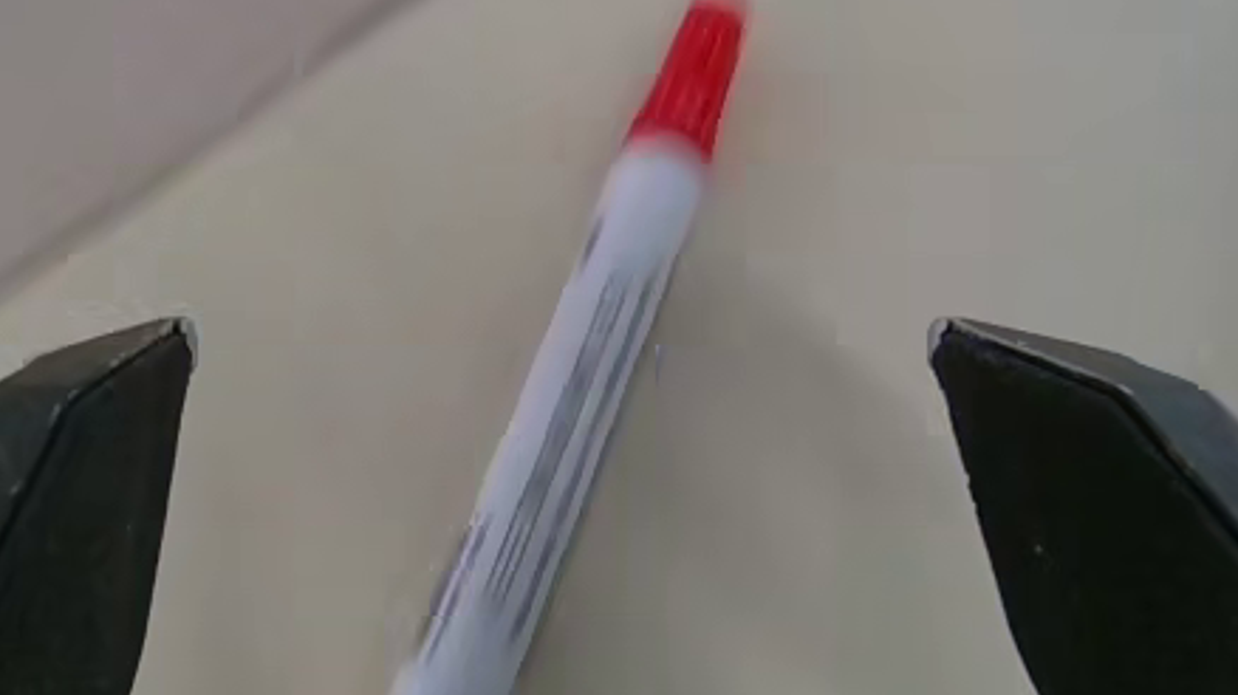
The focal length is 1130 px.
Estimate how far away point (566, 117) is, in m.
0.178
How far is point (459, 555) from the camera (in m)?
0.145
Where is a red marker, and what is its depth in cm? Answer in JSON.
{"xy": [558, 413], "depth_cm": 14.9}
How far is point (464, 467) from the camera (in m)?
0.152
